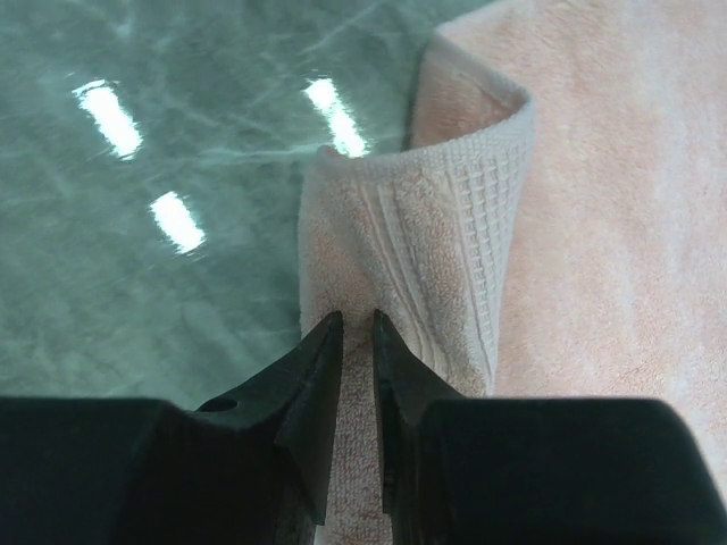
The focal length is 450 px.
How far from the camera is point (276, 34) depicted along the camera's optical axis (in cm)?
15.1

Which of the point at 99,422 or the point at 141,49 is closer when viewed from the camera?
the point at 99,422

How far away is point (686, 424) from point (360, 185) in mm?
183

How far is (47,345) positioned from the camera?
155 mm

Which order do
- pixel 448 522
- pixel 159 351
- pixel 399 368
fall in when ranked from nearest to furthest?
1. pixel 448 522
2. pixel 399 368
3. pixel 159 351

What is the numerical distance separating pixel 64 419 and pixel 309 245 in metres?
0.116

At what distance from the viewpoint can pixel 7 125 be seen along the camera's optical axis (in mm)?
143

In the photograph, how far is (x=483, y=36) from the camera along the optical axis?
16.2 cm

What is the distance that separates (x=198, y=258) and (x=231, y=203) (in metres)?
0.023

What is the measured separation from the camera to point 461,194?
0.431ft

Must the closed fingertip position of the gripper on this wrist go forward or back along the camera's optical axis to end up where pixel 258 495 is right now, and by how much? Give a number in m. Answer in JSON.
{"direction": "back", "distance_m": 0.092}

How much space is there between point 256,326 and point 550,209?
0.398 ft

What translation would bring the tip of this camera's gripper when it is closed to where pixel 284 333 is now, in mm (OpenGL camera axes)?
(-28, -5, -18)

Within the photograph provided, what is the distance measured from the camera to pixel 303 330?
15.7 cm

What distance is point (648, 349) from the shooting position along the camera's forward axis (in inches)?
7.45

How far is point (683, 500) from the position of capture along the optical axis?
2.9cm

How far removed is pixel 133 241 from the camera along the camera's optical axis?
0.154 meters

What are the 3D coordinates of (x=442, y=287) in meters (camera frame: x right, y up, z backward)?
(0.022, -0.006, -0.142)

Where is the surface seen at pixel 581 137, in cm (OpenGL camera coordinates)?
(8.1, 5.1, -17.2)

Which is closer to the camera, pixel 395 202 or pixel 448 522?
pixel 448 522

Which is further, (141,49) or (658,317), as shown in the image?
(658,317)

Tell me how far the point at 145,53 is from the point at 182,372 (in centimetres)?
11.1

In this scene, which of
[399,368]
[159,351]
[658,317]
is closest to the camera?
[399,368]

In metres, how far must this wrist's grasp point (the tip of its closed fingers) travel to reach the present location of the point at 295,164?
0.061

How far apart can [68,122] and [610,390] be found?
0.752 ft

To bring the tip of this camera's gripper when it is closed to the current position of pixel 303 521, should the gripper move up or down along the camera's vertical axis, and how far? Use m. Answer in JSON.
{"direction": "down", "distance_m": 0.028}

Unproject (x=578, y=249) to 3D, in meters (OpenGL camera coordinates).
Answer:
(0.082, 0.008, -0.178)
